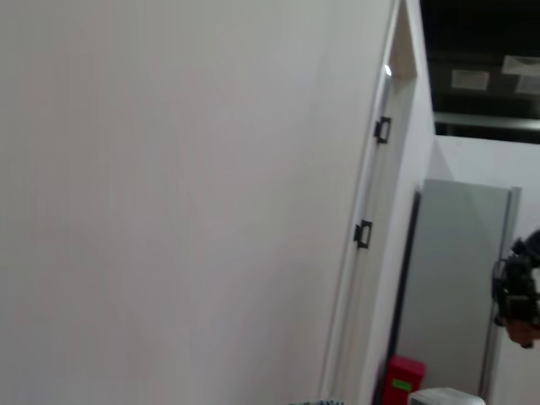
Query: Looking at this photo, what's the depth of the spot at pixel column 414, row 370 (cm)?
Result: It's 307.1 cm away.
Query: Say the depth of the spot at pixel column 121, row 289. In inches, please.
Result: I'd say 22.6 in.
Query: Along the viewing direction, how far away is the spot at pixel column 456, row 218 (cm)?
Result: The camera is 340.9 cm from the spot at pixel column 456, row 218.
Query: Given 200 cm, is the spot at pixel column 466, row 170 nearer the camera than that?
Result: No
